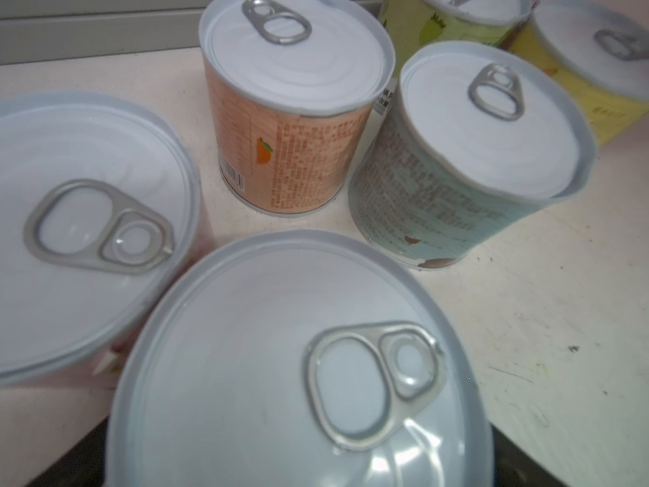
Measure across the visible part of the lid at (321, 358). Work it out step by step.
Actual size ≈ 7.4 cm
Opposite edges: (130, 358), (466, 358)
Apparent size = 466 - 130 = 336 px
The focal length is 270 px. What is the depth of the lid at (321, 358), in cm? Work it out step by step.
Distance = focal length * actual size / apparent size = 270 * 7.4 / 336 = 5.9 cm
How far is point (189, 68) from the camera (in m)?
0.180
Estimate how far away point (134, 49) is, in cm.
17.8
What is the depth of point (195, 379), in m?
0.055
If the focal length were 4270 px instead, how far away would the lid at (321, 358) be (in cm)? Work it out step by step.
Distance = focal length * actual size / apparent size = 4270 * 7.4 / 336 = 94.0 cm
